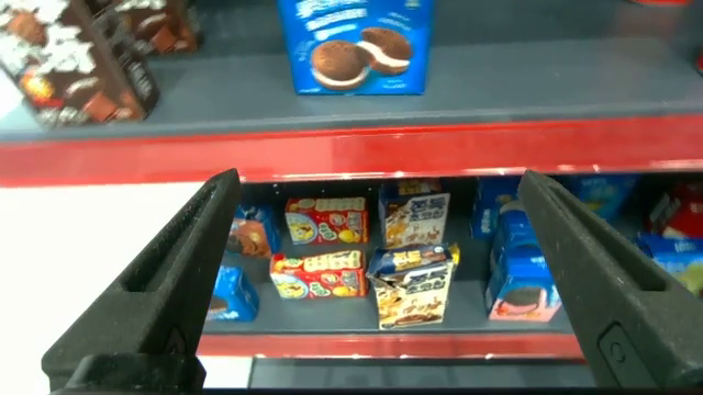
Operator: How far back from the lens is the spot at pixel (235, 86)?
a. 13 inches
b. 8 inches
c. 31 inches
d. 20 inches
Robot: a
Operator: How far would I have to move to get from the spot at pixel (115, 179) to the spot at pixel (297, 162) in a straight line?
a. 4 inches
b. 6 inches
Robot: b
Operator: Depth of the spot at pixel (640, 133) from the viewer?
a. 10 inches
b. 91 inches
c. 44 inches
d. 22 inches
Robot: a
